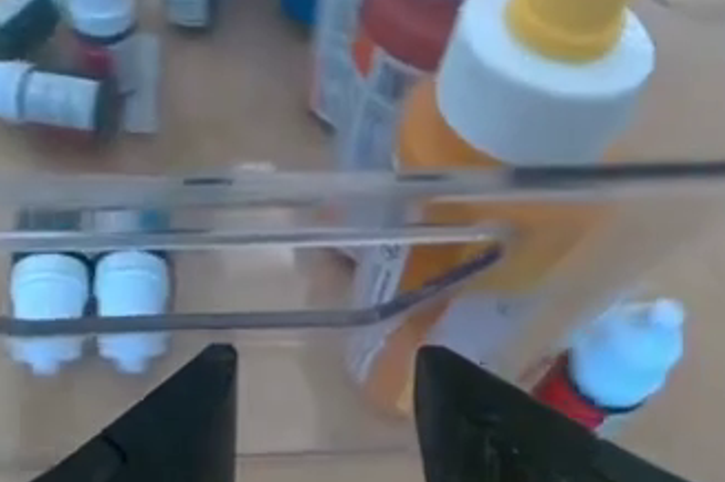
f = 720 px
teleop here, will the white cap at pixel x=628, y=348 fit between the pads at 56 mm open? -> Yes
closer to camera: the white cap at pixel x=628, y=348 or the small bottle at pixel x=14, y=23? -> white cap
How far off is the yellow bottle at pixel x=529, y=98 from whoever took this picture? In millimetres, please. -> 105
